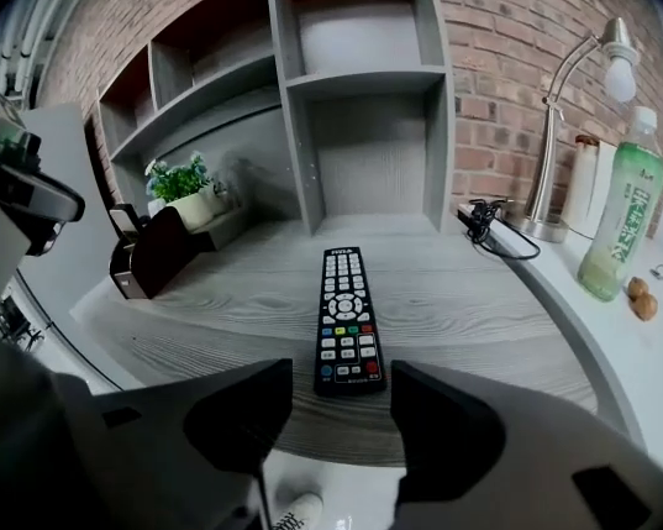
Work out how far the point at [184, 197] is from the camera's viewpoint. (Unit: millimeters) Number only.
360
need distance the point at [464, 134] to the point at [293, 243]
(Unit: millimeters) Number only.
450
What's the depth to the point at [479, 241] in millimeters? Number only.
266
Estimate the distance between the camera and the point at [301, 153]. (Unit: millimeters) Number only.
309
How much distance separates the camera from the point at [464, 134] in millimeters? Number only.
316
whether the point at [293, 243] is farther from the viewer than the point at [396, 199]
Nope.
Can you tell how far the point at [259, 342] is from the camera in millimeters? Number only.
167
